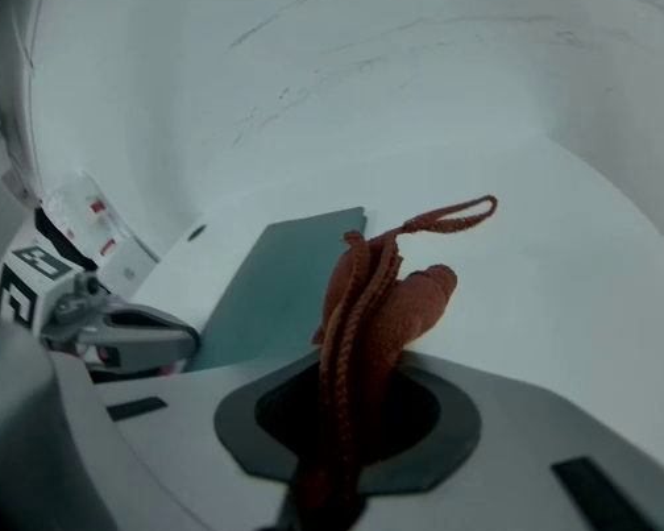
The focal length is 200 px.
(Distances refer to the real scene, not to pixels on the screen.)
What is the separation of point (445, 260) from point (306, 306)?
0.418ft

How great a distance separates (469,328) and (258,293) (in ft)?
0.631

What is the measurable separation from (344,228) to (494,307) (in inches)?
6.28

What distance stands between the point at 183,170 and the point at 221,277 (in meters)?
0.422

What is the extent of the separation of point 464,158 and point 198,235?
58.8 centimetres

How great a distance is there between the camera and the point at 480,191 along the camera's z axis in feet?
0.603

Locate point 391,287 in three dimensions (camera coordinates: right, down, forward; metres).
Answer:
(0.027, 0.010, 0.088)

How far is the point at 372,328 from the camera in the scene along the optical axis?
0.260 ft

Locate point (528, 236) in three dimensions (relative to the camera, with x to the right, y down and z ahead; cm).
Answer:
(17.9, -2.4, 13.0)

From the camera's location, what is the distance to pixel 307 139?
1.113 feet

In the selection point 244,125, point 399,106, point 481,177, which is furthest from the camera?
point 244,125

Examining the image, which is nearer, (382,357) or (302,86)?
(382,357)

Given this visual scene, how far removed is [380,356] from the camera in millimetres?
75

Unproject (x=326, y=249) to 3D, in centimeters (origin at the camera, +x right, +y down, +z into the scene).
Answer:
(-0.6, -1.6, 20.4)

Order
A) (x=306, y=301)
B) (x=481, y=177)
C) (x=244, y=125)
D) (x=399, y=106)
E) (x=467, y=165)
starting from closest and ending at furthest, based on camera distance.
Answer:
(x=306, y=301)
(x=481, y=177)
(x=467, y=165)
(x=399, y=106)
(x=244, y=125)

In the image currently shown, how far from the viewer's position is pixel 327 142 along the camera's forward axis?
1.102 feet

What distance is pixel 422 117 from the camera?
0.840ft

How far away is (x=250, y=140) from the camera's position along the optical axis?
0.366 metres

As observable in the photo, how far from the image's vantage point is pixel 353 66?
0.734ft

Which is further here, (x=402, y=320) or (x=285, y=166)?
(x=285, y=166)

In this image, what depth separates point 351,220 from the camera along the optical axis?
0.713ft

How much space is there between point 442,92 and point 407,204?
21.0 centimetres

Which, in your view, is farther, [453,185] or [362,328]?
[453,185]
